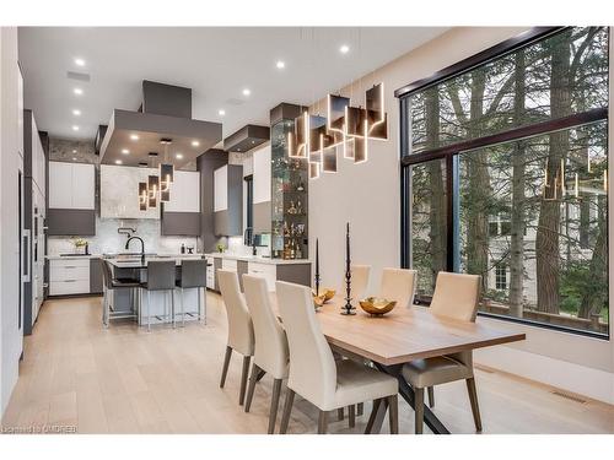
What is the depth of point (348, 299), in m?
3.057
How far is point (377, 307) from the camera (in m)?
2.922
